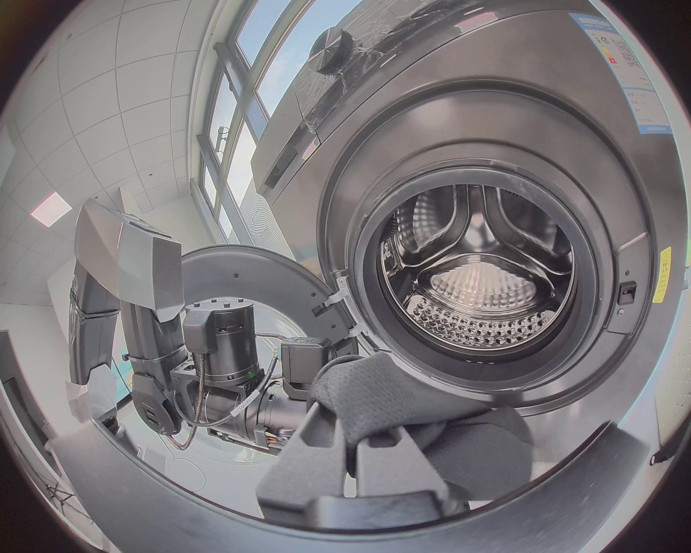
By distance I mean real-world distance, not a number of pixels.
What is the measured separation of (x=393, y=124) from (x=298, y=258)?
300 mm

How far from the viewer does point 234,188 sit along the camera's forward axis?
6.887 ft

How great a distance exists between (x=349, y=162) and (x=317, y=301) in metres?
0.217

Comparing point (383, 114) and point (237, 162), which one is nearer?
point (383, 114)

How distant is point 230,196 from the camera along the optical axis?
2226 millimetres

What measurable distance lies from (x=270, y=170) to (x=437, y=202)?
392 mm

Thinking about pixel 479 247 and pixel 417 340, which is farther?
pixel 479 247

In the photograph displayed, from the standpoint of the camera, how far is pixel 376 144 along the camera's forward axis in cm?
17.4

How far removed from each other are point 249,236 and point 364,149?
2652 mm

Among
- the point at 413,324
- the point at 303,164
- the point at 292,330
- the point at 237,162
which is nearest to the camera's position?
the point at 303,164

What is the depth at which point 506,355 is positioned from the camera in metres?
0.237

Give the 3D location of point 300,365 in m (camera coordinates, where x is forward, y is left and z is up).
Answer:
(0.125, 0.033, -0.065)

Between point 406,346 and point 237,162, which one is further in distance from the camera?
point 237,162

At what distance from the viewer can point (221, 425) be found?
0.356 ft

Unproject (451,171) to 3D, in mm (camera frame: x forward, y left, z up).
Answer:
(141, -96, 95)

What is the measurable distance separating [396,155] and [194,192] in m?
4.220

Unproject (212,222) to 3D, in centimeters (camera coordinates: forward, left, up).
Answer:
(303.5, 253.7, 102.7)

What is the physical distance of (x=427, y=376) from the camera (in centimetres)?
30.1

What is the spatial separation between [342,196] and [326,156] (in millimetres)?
56

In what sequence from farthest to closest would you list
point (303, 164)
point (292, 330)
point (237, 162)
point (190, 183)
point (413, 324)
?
1. point (190, 183)
2. point (237, 162)
3. point (413, 324)
4. point (292, 330)
5. point (303, 164)

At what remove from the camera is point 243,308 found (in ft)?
0.441

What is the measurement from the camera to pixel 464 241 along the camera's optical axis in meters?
0.414

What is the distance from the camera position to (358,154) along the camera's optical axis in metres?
0.193
